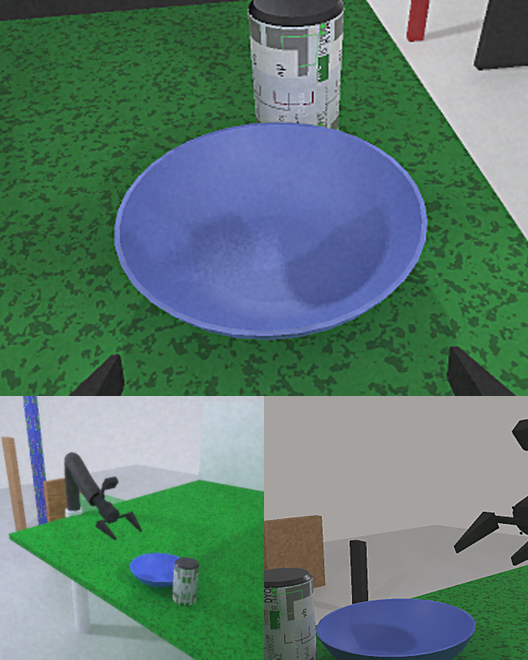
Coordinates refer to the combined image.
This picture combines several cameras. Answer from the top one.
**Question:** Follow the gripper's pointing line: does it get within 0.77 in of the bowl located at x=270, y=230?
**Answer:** No

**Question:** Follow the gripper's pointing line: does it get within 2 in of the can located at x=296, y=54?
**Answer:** No

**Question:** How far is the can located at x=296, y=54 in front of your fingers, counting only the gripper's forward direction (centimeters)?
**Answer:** About 22.3 cm along the axis.

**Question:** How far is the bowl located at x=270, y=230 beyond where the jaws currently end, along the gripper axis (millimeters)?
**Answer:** 195 mm in the pointing direction.

